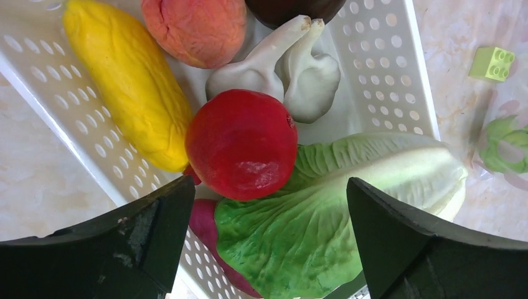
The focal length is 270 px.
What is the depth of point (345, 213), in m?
0.17
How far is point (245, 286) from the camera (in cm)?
23.4
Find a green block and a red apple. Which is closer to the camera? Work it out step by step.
Green block: pixel (492, 62), depth ≈ 29.6 cm
Red apple: pixel (241, 143), depth ≈ 15.3 cm
Compare the depths: 15.3 < 29.6
Answer: red apple
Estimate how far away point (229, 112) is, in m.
0.16
